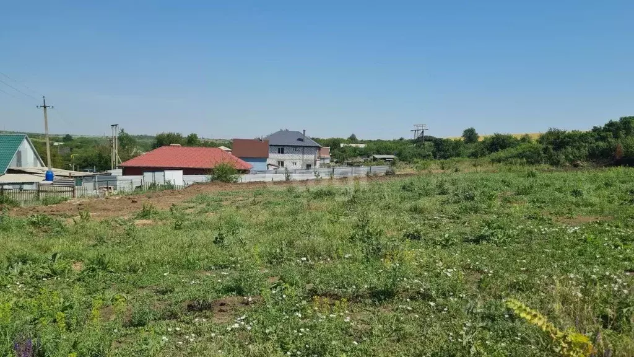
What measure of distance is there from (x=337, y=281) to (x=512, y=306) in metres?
3.48

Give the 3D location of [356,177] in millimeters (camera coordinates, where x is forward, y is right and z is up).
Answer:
(31750, 2884, 68)

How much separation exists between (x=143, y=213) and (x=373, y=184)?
12868 mm

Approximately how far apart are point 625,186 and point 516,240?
39.1ft

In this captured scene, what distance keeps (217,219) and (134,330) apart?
838cm

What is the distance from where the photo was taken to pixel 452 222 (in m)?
11.5

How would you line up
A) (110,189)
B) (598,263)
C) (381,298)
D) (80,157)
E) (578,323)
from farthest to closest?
1. (80,157)
2. (110,189)
3. (598,263)
4. (381,298)
5. (578,323)

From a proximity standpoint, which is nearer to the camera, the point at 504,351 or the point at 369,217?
the point at 504,351

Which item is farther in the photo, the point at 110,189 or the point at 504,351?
the point at 110,189

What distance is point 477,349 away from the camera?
3.79 metres

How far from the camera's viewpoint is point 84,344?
4.25 m

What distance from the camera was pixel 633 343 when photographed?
145 inches

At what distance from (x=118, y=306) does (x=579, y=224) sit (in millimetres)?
10310

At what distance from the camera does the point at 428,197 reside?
16984 millimetres

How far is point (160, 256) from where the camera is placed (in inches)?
329

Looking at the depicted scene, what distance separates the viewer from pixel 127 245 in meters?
9.79

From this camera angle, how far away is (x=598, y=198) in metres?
14.2

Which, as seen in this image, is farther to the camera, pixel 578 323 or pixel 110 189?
pixel 110 189

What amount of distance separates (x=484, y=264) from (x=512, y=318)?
235 centimetres

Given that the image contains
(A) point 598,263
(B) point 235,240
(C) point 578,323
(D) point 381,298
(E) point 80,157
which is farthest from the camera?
(E) point 80,157

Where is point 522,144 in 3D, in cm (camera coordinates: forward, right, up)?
(5072, 2413, 403)

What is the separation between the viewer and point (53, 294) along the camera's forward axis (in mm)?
5582

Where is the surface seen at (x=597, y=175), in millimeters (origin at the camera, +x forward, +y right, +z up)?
(22266, 14446, 175)
